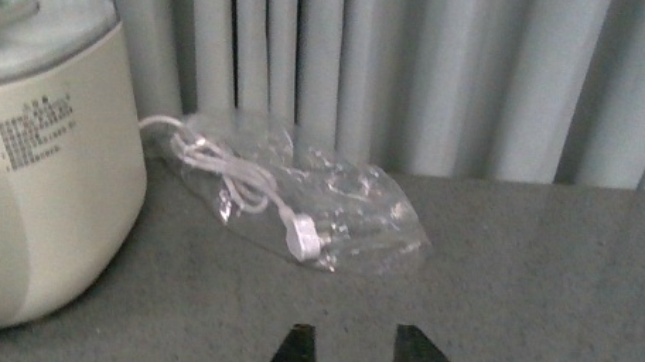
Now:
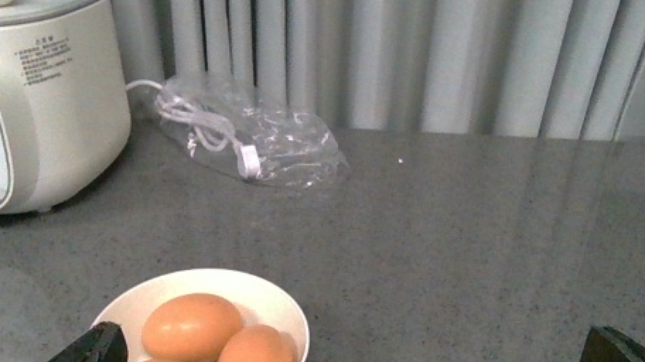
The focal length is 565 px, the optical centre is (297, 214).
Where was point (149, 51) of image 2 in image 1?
[164, 75]
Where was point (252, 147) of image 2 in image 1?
[308, 221]
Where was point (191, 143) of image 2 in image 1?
[224, 203]
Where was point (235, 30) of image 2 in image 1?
[276, 54]
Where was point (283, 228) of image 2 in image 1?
[361, 347]
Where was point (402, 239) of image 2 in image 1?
out of view
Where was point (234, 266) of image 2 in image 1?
out of view
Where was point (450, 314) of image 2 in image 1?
out of view
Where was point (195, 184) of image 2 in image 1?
[234, 268]
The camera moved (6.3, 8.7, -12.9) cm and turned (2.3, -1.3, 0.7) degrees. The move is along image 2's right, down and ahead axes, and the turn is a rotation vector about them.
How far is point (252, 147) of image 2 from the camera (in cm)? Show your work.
Same point in image 1: (308, 221)
Lens distortion: small
Corrected for the turn = (308, 221) rotated by (-2.3, 1.3, -0.7) degrees = (321, 244)
Shift in y = 244 - 147 = 97 px
Pixels from centre = 244 - 214 = 30 px
Depth = (focal length * move down - pixels from centre * move ahead) / shift = (565 * 8.7 - 30 * (-12.9)) / 97 = (4915.5 - (-387)) / 97 = 5302.5 / 97 = 54.7 cm
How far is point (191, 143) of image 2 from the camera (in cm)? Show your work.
Same point in image 1: (224, 203)
Lens distortion: small
Corrected for the turn = (224, 203) rotated by (-2.3, 1.3, -0.7) degrees = (237, 226)
Shift in y = 226 - 143 = 83 px
Pixels from centre = 226 - 214 = 12 px
Depth = (focal length * move down - pixels from centre * move ahead) / shift = (565 * 8.7 - 12 * (-12.9)) / 83 = (4915.5 - (-154.8)) / 83 = 5070.3 / 83 = 61.1 cm
